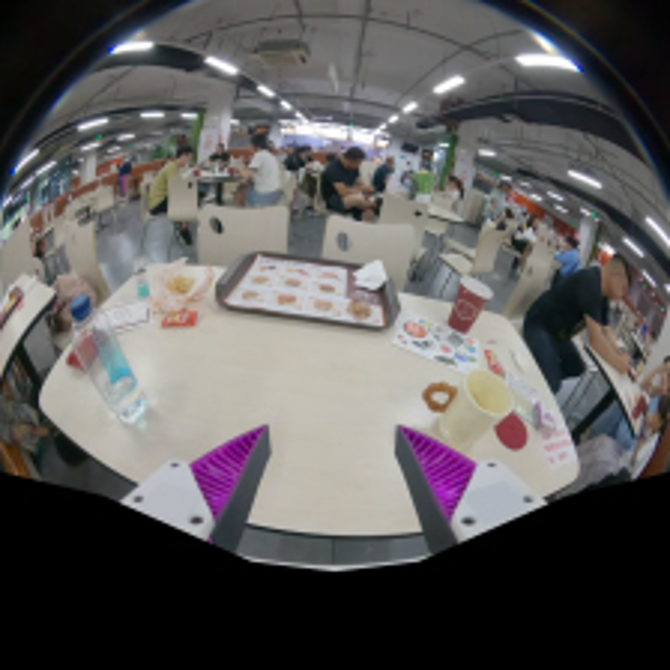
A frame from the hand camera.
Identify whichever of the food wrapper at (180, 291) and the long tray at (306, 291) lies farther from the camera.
long tray
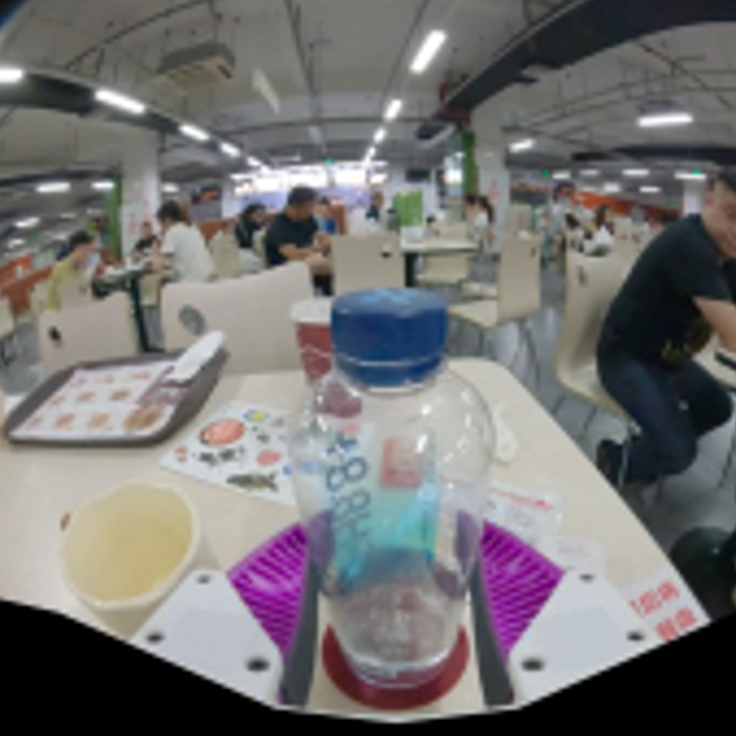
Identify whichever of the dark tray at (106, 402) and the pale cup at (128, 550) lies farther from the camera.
dark tray
